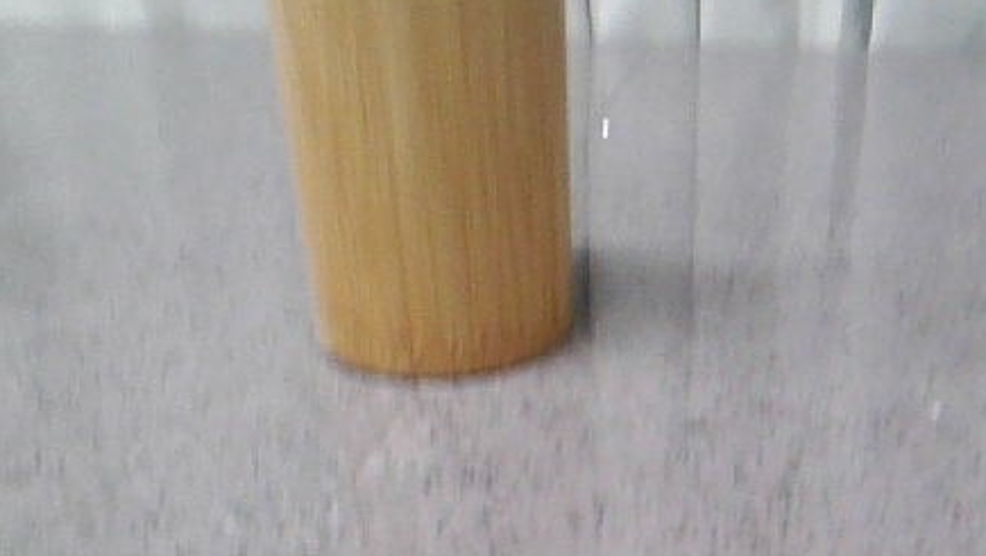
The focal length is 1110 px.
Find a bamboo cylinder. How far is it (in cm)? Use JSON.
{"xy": [415, 28], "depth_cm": 27.6}
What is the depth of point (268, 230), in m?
0.44
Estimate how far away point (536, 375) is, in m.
0.33
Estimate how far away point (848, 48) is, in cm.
71.4
